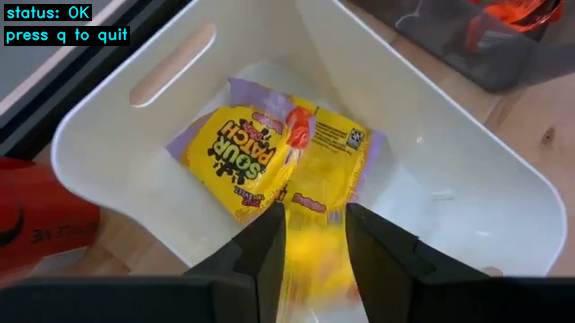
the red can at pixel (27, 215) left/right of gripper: left
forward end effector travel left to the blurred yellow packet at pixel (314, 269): 4.3 centimetres
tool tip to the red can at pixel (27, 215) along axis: 1.0 centimetres
